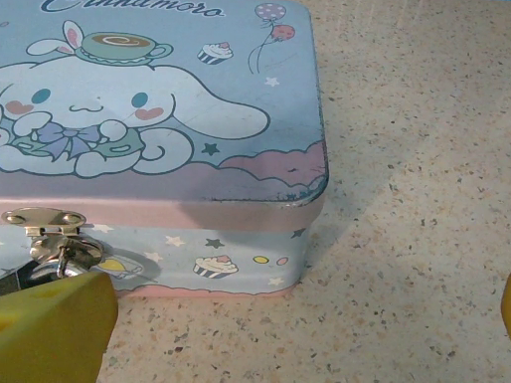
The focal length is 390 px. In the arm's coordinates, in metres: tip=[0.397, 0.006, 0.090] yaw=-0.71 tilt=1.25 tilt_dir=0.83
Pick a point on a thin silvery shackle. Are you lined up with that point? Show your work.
Thin silvery shackle: pixel (61, 257)
Going straight down, the gripper lands: below the picture
Error right in the picture ≈ -0.079 m
Error up in the picture ≈ 0.023 m
Picture right, in the arm's axes = (cos(yaw), sin(yaw)) = (cos(-0.71), sin(-0.71)) = (0.758, -0.652)
Picture up, in the arm's axes = (-sin(yaw), cos(yaw)) = (0.652, 0.758)
Move = error right × picture right + error up × picture up = -0.079 × (0.758, -0.652) + 0.023 × (0.652, 0.758) = (-0.045, 0.069) m
New position = tip + move = (0.397, 0.006) + (-0.045, 0.069) = (0.352, 0.075) m
Distance to move = √((-0.045)² + 0.069²) = 0.082 m
Lined up (within 0.02 m)? 0.082 ≥ 0.02, so no
